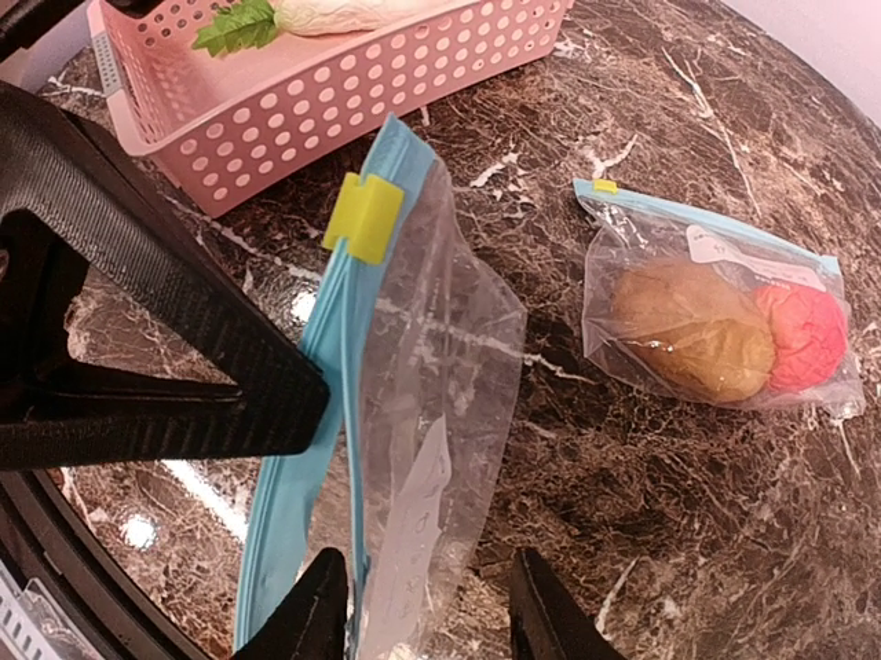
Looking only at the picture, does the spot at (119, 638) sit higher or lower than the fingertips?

Lower

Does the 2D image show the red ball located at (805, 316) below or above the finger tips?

Above

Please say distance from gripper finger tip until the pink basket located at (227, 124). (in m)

About 0.207 m

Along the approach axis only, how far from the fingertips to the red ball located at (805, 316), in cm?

About 10.6 cm

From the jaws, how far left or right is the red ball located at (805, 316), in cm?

Right 18.7 cm

